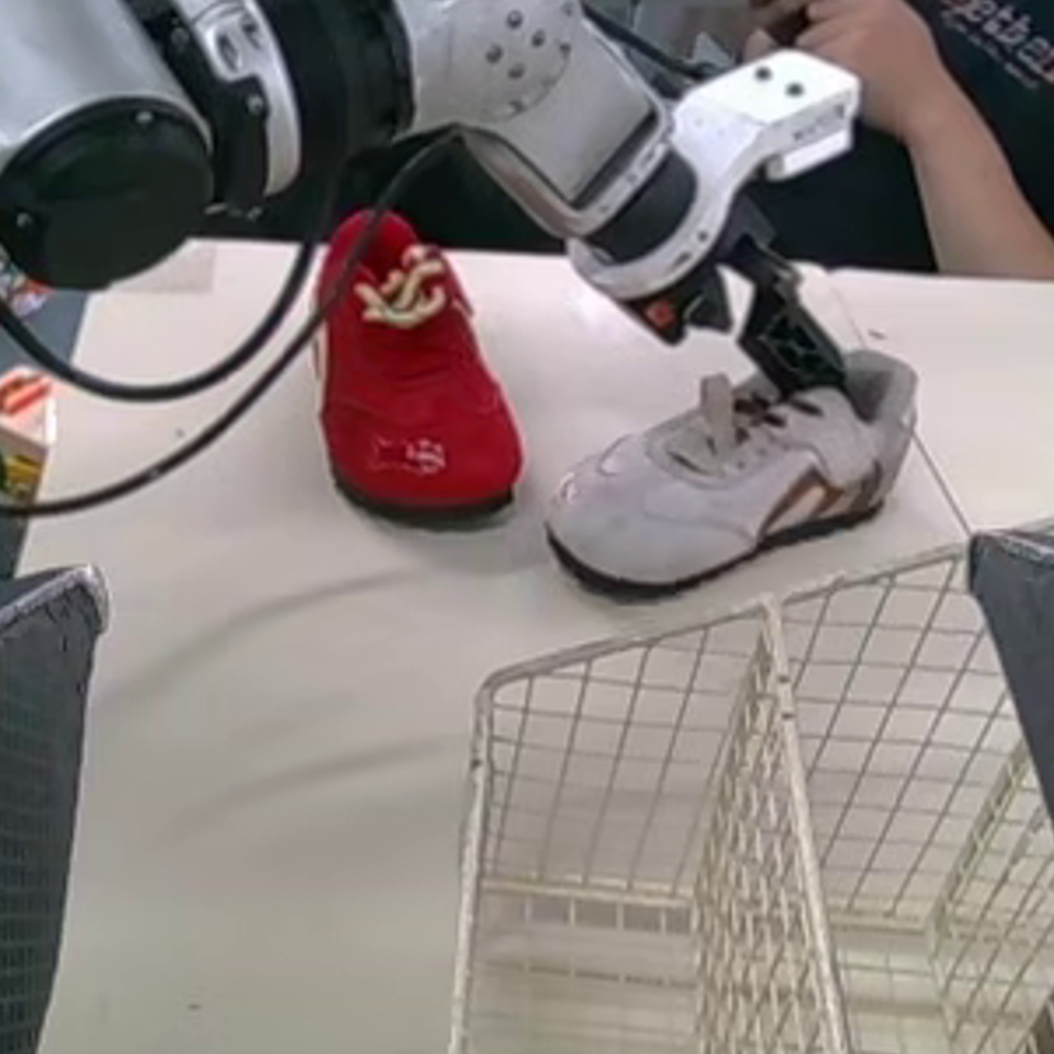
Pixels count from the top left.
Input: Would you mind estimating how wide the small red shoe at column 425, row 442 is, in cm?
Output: 6.6 cm
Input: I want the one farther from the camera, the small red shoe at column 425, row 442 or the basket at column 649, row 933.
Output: The small red shoe
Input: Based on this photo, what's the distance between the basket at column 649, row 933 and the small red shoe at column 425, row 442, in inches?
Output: 8.2 in
